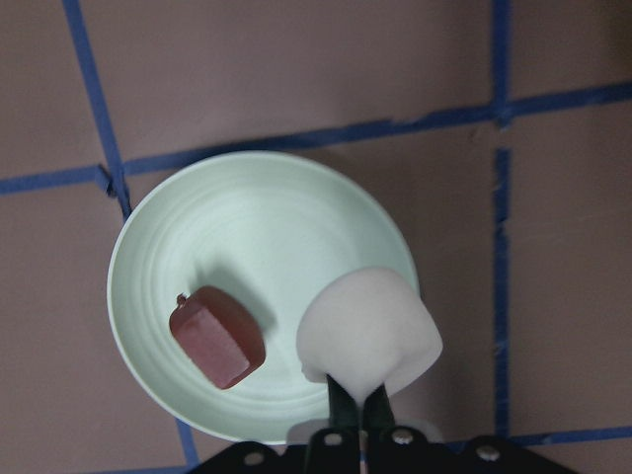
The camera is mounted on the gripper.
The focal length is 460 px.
Operator: does the spot at (365, 351) sit further than 300 mm away from the lens
a) Yes
b) No
Robot: b) No
Operator: Any idea how far the spot at (546, 88) is from the spot at (526, 351)?
a) 437 mm
b) 175 mm
c) 276 mm
d) 111 mm
Robot: b) 175 mm
Operator: please estimate depth for the spot at (546, 88)
a) 445 mm
b) 262 mm
Robot: b) 262 mm
Operator: Between the spot at (266, 234) and the spot at (18, 380), what's closest to the camera?
a) the spot at (18, 380)
b) the spot at (266, 234)
Robot: b) the spot at (266, 234)
Operator: How far apart are the spot at (18, 380) and the spot at (330, 163) in real space, point to point?
a) 169 mm
b) 294 mm
Robot: b) 294 mm
Operator: what depth is the spot at (616, 210) at
a) 285 mm
b) 492 mm
Robot: a) 285 mm
Operator: What's the range from the camera to the spot at (526, 351)?
a) 321 mm
b) 655 mm
c) 1334 mm
d) 158 mm
Robot: a) 321 mm
Operator: Say the depth of the spot at (330, 163).
a) 192 mm
b) 284 mm
c) 130 mm
d) 420 mm
Robot: b) 284 mm
